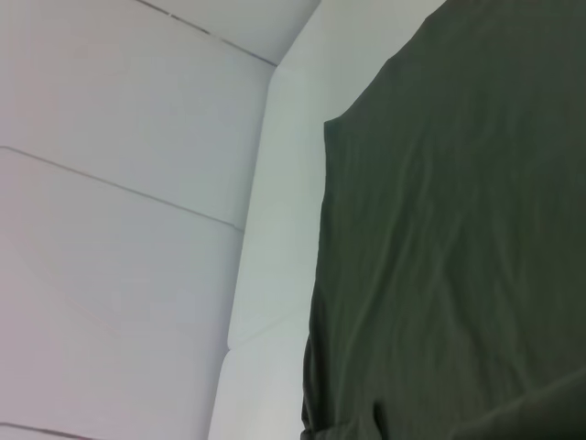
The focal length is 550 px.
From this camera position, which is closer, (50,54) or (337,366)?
(337,366)

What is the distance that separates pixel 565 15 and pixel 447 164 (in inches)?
5.46

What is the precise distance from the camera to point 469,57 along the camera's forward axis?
0.496m

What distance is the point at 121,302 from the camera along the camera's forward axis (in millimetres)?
857

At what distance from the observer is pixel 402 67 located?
2.001 feet

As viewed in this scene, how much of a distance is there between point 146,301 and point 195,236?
140 mm

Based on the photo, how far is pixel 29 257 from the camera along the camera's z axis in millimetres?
822

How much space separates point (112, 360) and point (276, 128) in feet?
1.558

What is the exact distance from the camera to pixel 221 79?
1.100 metres

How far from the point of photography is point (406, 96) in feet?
1.903

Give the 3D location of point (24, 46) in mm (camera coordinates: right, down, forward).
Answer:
(-459, -293, 938)

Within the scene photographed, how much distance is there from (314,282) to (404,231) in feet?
0.515

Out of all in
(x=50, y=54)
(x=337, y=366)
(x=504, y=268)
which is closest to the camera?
(x=504, y=268)

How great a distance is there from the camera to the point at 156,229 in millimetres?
927

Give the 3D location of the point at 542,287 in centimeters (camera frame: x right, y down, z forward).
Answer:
(14.8, 4.0, 34.0)

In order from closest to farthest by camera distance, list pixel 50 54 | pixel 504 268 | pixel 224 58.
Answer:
pixel 504 268 < pixel 50 54 < pixel 224 58

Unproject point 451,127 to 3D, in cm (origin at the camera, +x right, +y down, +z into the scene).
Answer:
(13.3, -8.1, 48.4)

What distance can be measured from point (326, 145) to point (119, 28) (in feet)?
1.793

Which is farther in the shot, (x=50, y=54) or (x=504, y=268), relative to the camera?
(x=50, y=54)

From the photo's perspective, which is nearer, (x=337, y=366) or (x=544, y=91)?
(x=544, y=91)

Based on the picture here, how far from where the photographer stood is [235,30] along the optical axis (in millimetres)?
1100

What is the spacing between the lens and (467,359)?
0.378 metres

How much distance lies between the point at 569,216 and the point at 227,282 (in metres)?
0.684
